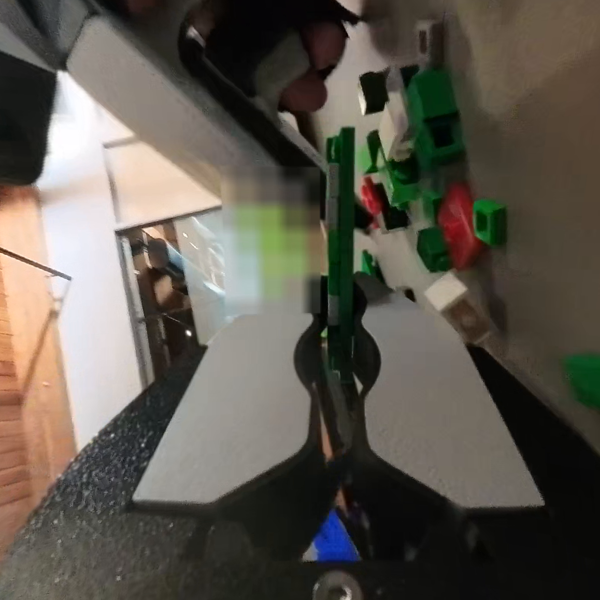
Which is further into the scene, the surface at column 136, row 460 or the surface at column 157, row 212? Reply in plain English.
Farther: the surface at column 157, row 212

camera to the surface at column 523, row 392 distance pls
Reply in plain English.
0.080 m from the camera.

Tell me how far into the scene the surface at column 346, row 509 sits, measured from the camera. Reply in plain English.
0.286 m or so.

Depth of the surface at column 346, row 158 from the viewer? Reply in plain English.
Roughly 0.097 m.

distance from camera to the surface at column 503, row 363? Reply in plain English.
Close to 0.098 m.

